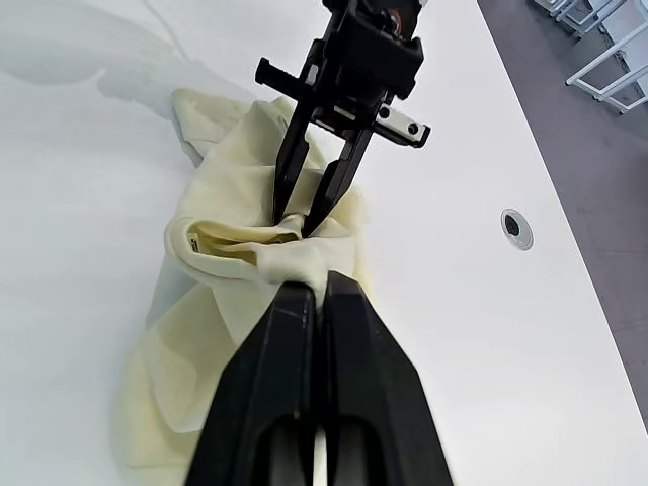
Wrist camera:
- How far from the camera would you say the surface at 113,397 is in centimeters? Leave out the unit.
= 16.6
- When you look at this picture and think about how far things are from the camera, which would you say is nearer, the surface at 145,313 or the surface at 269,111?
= surface at 145,313
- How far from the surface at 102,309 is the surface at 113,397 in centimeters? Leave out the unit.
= 5.0
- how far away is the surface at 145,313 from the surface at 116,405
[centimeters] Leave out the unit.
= 5.1
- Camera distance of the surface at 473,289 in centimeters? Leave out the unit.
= 32.8
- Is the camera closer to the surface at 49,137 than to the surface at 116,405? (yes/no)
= No.
